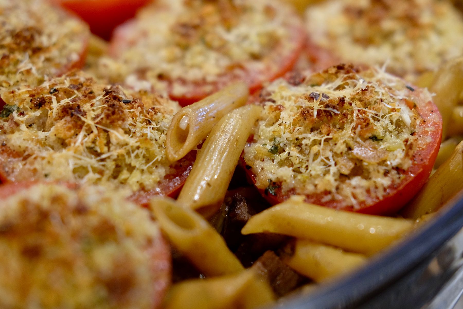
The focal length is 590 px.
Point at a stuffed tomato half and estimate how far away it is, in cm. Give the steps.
Pixel: (344, 140)
Opposite edges: (246, 147), (440, 135)
Apparent span = sqrt((440 - 246)^2 + (147 - 135)^2) = 194 px
True span: about 6.6 cm
Distance from the camera = focal length * true span / apparent span = 590 * 6.6 / 194 = 20.1 cm
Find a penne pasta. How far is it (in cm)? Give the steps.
Pixel: (330, 225)
Opposite edges: (251, 217), (409, 230)
Apparent span = sqrt((409 - 251)^2 + (230 - 217)^2) = 159 px
True span: about 4.9 cm
Distance from the camera = focal length * true span / apparent span = 590 * 4.9 / 159 = 18.2 cm
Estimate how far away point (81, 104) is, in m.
0.204
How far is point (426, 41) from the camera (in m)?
0.283
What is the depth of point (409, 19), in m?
0.290
